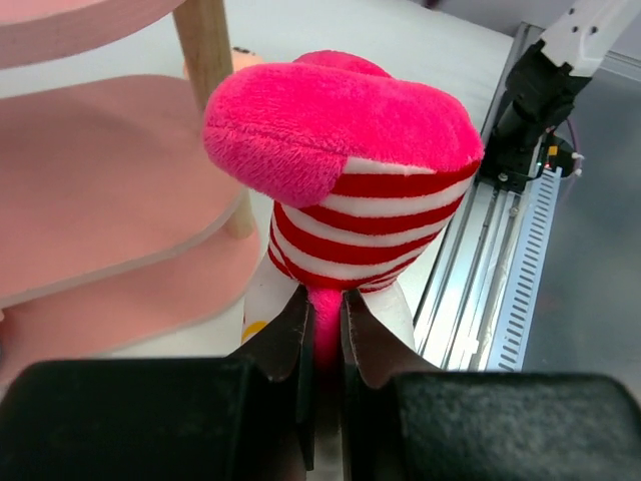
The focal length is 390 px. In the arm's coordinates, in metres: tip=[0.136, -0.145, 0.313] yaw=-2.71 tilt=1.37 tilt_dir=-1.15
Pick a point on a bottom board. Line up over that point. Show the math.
Bottom board: at (107, 315)
Spot straight below the gripper: (328, 291)
Error right in the picture ~ -0.221 m
Error up in the picture ~ 0.073 m, after correcting for the viewing angle (in raw pixels, the point is below the landing spot)
Picture right, in the arm's axes = (cos(yaw), sin(yaw)) = (cos(-2.71), sin(-2.71)) = (-0.908, -0.418)
Picture up, in the arm's axes = (-sin(yaw), cos(yaw)) = (0.418, -0.908)
Move = error right * picture right + error up * picture up = -0.221 * (-0.908, -0.418) + 0.073 * (0.418, -0.908) = (0.231, 0.026) m
Goal = tip + move = (0.136, -0.145) + (0.231, 0.026) = (0.367, -0.119) m
Distance to move = sqrt(0.231**2 + 0.026**2) = 0.232 m
Already lined up (within 0.02 m)? 0.232 >= 0.02, so no
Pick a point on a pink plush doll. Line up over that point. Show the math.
Pink plush doll: at (366, 157)
Spot straight below the gripper: (328, 291)
Error right in the picture ~ 0.005 m
Error up in the picture ~ 0.009 m
Picture right, in the arm's axes = (cos(yaw), sin(yaw)) = (cos(-2.71), sin(-2.71)) = (-0.908, -0.418)
Picture up, in the arm's axes = (-sin(yaw), cos(yaw)) = (0.418, -0.908)
Move = error right * picture right + error up * picture up = 0.005 * (-0.908, -0.418) + 0.009 * (0.418, -0.908) = (-0.001, -0.010) m
Goal = tip + move = (0.136, -0.145) + (-0.001, -0.010) = (0.135, -0.155) m
Distance to move = sqrt((-0.001)**2 + (-0.010)**2) = 0.010 m
Already lined up (within 0.02 m)? 0.010 < 0.02, so yes
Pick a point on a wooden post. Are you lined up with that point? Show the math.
Wooden post: at (201, 20)
Spot straight below the gripper: (328, 291)
Error right in the picture ~ -0.075 m
Error up in the picture ~ 0.168 m
Picture right, in the arm's axes = (cos(yaw), sin(yaw)) = (cos(-2.71), sin(-2.71)) = (-0.908, -0.418)
Picture up, in the arm's axes = (-sin(yaw), cos(yaw)) = (0.418, -0.908)
Move = error right * picture right + error up * picture up = -0.075 * (-0.908, -0.418) + 0.168 * (0.418, -0.908) = (0.138, -0.121) m
Goal = tip + move = (0.136, -0.145) + (0.138, -0.121) = (0.274, -0.266) m
Distance to move = sqrt(0.138**2 + (-0.121)**2) = 0.184 m
Lined up (within 0.02 m)? 0.184 >= 0.02, so no
